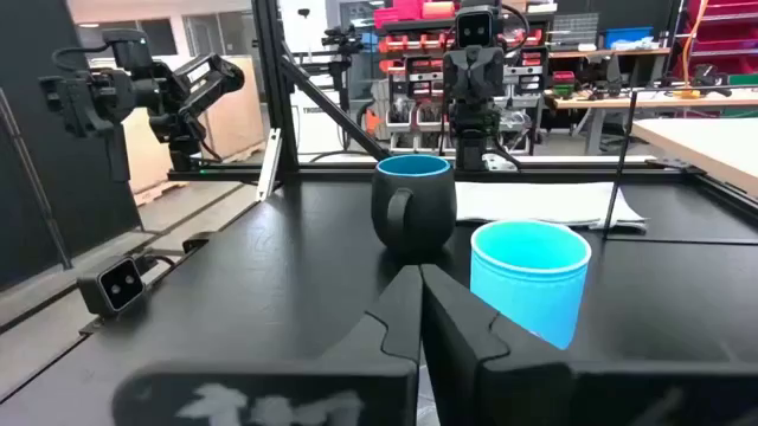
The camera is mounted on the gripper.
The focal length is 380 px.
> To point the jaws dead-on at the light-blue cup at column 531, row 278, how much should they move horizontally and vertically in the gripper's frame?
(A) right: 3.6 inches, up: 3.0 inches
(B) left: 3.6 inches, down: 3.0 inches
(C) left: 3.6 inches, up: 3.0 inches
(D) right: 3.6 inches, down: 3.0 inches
D
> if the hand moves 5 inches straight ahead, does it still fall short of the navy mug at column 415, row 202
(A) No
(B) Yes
B
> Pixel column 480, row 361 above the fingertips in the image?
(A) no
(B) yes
A
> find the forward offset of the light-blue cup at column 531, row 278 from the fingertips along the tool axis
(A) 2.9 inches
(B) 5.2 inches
B
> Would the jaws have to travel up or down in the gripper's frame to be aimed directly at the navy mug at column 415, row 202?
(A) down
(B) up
A
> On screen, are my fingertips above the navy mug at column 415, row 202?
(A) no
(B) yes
A
